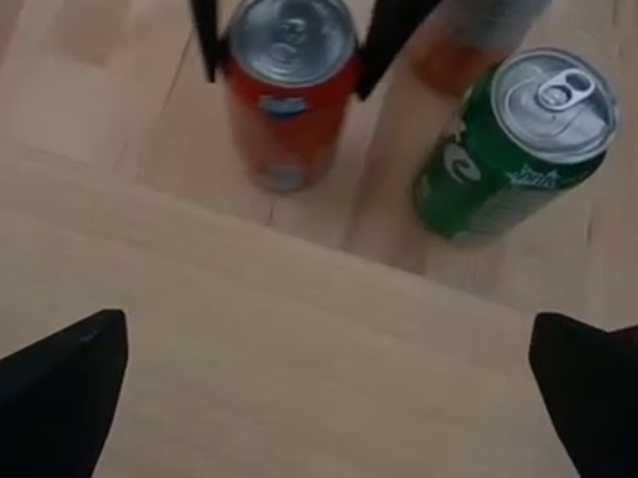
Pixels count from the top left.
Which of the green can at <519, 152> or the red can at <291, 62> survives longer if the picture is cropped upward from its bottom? The red can
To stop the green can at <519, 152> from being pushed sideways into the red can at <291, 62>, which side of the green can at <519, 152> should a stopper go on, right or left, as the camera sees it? Left
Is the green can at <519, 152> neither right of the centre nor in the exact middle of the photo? No
